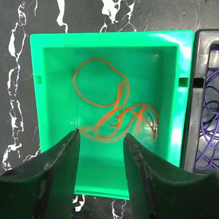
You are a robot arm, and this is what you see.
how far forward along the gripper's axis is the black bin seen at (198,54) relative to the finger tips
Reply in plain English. Projected onto the approach axis, the distance from the fingertips to the black bin seen at (198,54) comes to 3 centimetres.
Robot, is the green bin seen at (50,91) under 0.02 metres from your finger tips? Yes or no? no
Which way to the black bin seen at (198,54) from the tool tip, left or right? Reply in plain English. To line up with the black bin seen at (198,54), the gripper must shift right.
